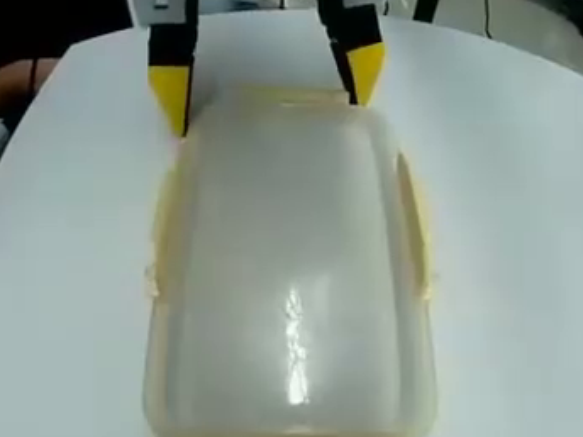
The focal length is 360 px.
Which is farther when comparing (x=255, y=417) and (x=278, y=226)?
(x=278, y=226)

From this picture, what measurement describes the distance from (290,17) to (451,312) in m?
0.274

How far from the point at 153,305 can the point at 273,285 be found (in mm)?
51

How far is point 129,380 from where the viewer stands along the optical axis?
122 mm

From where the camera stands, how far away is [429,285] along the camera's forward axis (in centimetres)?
14.6

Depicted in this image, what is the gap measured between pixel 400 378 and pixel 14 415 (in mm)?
172

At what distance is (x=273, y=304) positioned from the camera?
128mm

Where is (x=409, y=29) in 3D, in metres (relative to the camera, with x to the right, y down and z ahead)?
(0.107, -0.181, 0.288)

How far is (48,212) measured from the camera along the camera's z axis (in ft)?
0.550

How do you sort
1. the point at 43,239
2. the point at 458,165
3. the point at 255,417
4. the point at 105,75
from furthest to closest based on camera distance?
the point at 105,75
the point at 458,165
the point at 43,239
the point at 255,417

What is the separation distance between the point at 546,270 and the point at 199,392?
0.181m

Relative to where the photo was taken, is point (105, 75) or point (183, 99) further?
point (105, 75)

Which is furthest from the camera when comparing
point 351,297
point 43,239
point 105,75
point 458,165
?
point 105,75

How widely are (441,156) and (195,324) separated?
0.160 meters

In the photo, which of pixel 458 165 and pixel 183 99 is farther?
pixel 458 165

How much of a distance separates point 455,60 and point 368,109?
0.455ft

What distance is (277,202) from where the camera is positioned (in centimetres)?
15.3

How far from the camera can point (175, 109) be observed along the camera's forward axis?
175 mm

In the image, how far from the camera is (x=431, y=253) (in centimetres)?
15.7

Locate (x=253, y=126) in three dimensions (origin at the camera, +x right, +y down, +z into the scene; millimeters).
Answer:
(-19, -48, 180)

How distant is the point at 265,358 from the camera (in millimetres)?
117

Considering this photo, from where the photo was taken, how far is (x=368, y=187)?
0.524 ft

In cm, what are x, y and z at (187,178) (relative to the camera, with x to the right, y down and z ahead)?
(-4.8, -1.9, 16.0)
